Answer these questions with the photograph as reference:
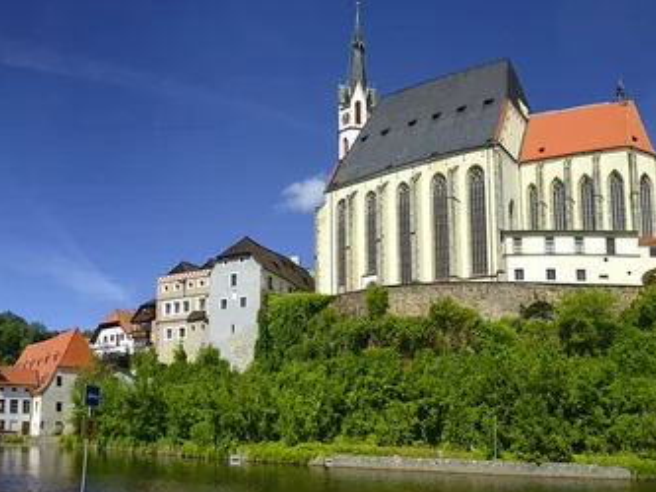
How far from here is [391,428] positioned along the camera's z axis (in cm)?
5029

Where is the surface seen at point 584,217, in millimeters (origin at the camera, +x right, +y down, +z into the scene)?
(19502, -2141, 70894)

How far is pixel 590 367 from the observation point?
4860 centimetres

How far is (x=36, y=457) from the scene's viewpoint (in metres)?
61.2

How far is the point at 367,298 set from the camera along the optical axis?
62.0 m

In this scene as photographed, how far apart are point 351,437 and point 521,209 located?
94.2ft

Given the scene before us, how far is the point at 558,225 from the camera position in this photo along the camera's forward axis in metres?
72.7

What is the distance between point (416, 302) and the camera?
60999mm

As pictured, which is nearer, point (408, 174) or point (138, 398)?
point (138, 398)

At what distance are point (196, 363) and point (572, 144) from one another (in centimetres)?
3376

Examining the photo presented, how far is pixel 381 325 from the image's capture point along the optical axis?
59.6 metres

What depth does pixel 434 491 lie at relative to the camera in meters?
36.7

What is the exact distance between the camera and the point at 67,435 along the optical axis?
245ft

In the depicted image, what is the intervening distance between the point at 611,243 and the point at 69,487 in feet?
126

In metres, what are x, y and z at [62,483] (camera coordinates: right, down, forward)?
(-11.15, 10.00, 42.18)

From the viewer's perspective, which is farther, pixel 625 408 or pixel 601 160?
pixel 601 160

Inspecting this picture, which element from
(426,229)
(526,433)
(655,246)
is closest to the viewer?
(526,433)

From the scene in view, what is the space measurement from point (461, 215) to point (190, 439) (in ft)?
85.5

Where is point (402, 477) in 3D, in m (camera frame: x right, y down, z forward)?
(3.34, 10.20, 42.36)

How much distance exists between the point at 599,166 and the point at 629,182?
2.53m

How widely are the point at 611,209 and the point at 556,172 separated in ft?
17.5

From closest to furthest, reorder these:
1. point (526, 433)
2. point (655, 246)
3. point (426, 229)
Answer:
1. point (526, 433)
2. point (655, 246)
3. point (426, 229)

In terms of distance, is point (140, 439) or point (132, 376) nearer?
point (140, 439)
